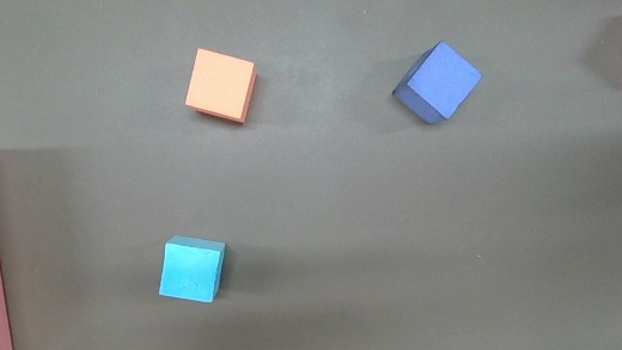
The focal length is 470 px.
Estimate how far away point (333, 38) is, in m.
0.537
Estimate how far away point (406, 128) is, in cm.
55.4
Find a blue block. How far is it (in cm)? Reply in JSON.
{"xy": [441, 78], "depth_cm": 48.7}
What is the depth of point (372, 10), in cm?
53.3
